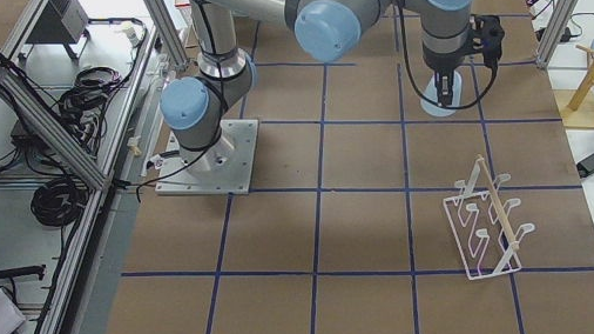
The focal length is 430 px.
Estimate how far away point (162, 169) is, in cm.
120.5
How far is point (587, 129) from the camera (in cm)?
137.3
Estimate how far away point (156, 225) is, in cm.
112.8
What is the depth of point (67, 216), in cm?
187.1
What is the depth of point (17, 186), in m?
1.963
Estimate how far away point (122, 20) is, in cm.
245.4
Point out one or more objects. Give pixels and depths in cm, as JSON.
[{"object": "wooden mug tree stand", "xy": [579, 106], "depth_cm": 139.4}, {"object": "white wire cup rack", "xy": [479, 216], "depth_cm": 113.9}, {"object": "black power adapter", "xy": [585, 166], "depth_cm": 128.0}]
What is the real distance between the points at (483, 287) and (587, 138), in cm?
66.6
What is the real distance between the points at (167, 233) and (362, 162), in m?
0.550
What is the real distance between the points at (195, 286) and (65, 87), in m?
1.872
